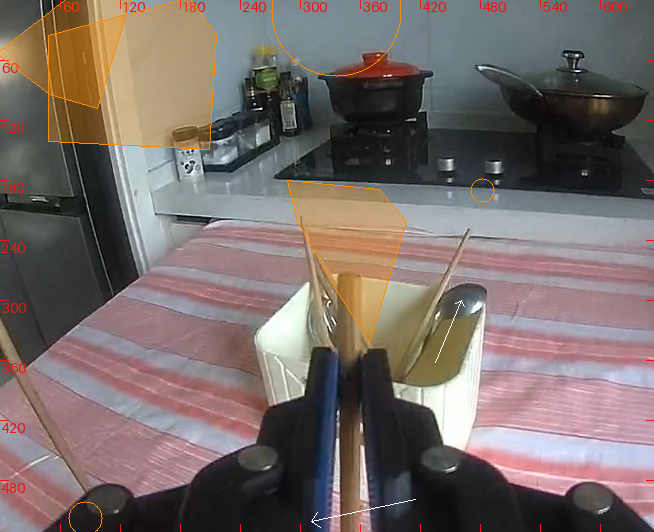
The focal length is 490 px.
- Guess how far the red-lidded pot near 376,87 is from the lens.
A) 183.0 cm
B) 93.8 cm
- B) 93.8 cm
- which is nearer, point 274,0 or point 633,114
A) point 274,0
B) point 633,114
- B) point 633,114
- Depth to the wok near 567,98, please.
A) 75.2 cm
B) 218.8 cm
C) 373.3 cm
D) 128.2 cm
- A) 75.2 cm
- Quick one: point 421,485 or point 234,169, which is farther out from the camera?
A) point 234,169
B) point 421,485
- A) point 234,169
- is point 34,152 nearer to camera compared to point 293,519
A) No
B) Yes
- A) No
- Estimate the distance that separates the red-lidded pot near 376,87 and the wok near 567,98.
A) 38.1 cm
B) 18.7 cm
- A) 38.1 cm
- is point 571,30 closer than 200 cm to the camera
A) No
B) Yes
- B) Yes
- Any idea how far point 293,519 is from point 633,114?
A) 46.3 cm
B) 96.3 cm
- B) 96.3 cm
